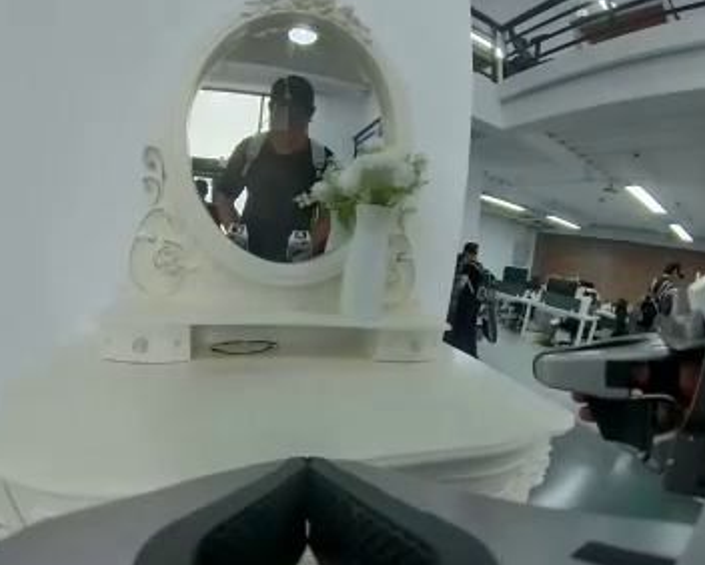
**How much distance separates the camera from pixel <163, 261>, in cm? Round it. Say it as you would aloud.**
Fifty-one centimetres

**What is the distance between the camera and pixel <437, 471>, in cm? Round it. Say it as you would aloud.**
Thirty-four centimetres

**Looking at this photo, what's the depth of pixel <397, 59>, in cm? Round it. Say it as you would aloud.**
Sixty-six centimetres

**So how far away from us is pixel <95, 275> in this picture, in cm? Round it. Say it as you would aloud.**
Forty-six centimetres

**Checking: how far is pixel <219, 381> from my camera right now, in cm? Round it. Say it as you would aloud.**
Forty-three centimetres

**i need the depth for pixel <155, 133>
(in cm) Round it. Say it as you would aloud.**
Forty-eight centimetres

